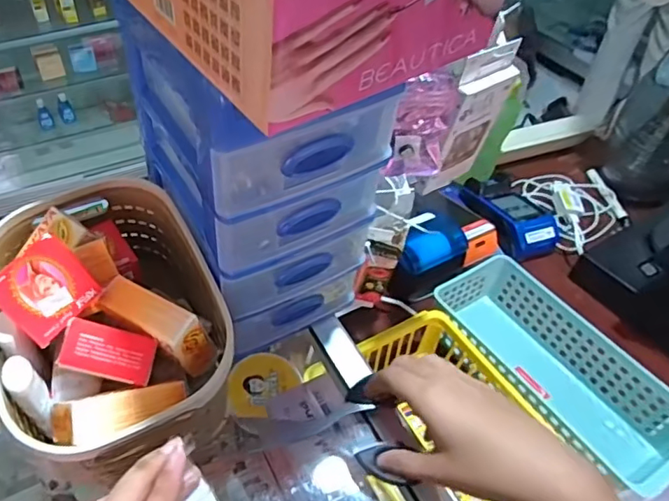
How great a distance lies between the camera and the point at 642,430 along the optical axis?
0.728 m

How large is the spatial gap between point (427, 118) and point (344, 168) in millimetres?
134

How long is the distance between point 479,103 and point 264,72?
30.0 centimetres

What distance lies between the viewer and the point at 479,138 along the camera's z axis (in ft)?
1.729

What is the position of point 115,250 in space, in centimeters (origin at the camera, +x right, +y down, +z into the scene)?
(-18.9, 0.0, 42.7)

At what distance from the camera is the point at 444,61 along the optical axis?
0.892ft

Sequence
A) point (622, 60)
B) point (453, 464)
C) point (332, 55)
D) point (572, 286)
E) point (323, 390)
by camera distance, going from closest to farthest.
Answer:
point (332, 55) → point (453, 464) → point (323, 390) → point (572, 286) → point (622, 60)

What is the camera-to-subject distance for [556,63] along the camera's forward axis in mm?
2508

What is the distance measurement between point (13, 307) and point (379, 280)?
0.425 m

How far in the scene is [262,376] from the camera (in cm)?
59.3

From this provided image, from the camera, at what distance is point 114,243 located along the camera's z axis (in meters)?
0.431

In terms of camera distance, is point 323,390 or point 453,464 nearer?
point 453,464

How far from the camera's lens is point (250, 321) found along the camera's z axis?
1.414 feet

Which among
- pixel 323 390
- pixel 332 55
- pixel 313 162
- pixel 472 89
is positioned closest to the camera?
pixel 332 55

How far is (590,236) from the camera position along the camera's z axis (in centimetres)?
94.8

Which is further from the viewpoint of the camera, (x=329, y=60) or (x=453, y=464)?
(x=453, y=464)

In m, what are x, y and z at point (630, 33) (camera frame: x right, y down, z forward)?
(1.087, -0.833, 2.201)

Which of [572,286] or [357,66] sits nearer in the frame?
[357,66]

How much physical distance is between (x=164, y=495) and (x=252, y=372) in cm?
33.8

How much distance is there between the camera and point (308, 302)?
0.464 metres

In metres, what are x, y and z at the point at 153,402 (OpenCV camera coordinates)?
(-0.118, 0.097, 0.329)

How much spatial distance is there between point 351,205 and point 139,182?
7.22 inches

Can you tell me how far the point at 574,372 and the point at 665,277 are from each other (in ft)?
0.634
